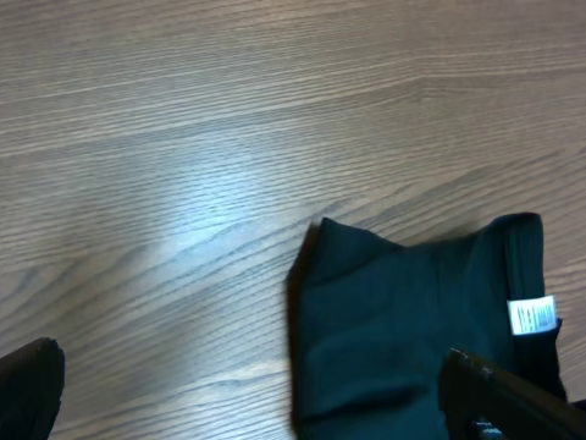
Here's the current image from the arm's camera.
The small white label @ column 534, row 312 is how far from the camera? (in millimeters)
389 mm
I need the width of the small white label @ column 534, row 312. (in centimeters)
3.5 cm
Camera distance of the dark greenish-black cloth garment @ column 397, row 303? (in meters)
0.364 m
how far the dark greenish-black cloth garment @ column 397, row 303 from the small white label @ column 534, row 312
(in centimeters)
14.8 cm
